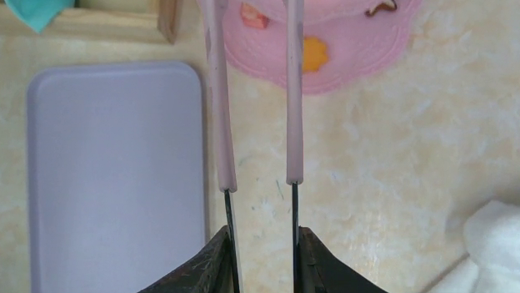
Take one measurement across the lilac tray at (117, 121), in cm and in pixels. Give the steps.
True size ≈ 22.2 cm
Opposite edges: (28, 186), (203, 182)
Size in pixels = √((203 - 28)² + (186 - 182)²) = 175 px
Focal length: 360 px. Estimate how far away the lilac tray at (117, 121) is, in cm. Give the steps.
Distance = focal length × true size / size in pixels = 360 × 22.2 / 175 = 45.7 cm
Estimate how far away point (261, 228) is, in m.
0.43
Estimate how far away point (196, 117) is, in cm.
43.8
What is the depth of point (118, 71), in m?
0.44
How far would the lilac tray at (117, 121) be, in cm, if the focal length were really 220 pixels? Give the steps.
Distance = focal length × true size / size in pixels = 220 × 22.2 / 175 = 27.9 cm
